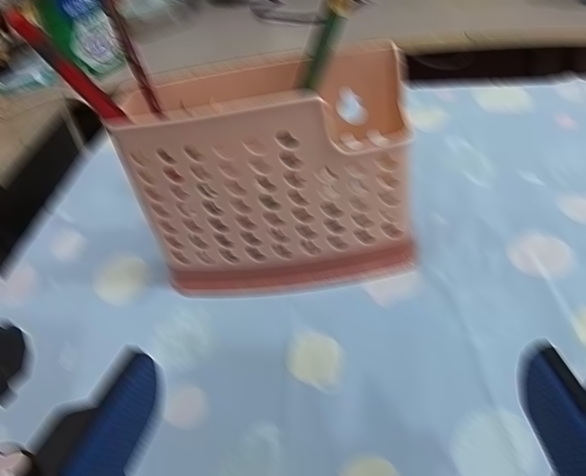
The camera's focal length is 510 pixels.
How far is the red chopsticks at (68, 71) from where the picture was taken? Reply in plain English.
From the lens, the red chopsticks at (68, 71) are about 25.5 cm away.

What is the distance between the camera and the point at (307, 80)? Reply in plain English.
The depth at the point at (307, 80) is 28.9 cm.

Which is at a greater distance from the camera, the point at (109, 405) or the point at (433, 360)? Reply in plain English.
Checking the point at (109, 405) against the point at (433, 360), the farther from the camera turns out to be the point at (433, 360).

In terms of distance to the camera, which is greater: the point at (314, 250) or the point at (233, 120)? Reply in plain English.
When the point at (314, 250) and the point at (233, 120) are compared by camera distance, the farther is the point at (314, 250).

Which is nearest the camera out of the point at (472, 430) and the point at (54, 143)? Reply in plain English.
Looking at the point at (472, 430) and the point at (54, 143), what sits nearer the lens is the point at (472, 430).

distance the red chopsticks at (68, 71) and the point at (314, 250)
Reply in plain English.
A string stretched from the red chopsticks at (68, 71) to the point at (314, 250) would measure 19.6 cm.

